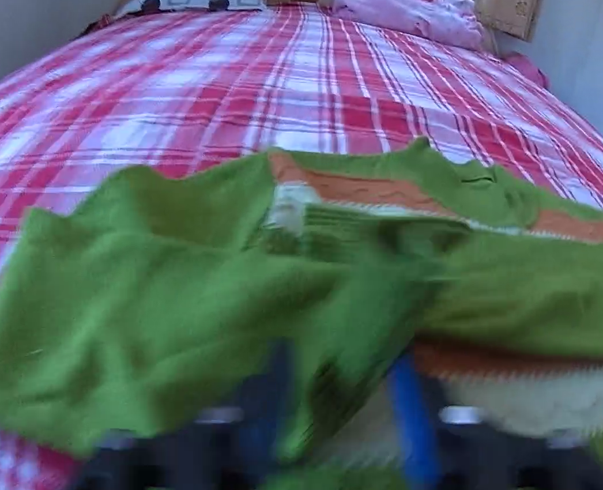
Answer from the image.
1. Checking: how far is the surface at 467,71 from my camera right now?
Approximately 60.0 cm.
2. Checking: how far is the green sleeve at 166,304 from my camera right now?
Approximately 13.2 cm.
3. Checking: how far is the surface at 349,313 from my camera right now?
Approximately 12.8 cm.
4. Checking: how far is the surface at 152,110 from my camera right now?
Approximately 31.2 cm.
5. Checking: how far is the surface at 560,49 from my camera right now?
Approximately 116.8 cm.
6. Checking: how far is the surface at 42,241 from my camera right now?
Approximately 15.1 cm.
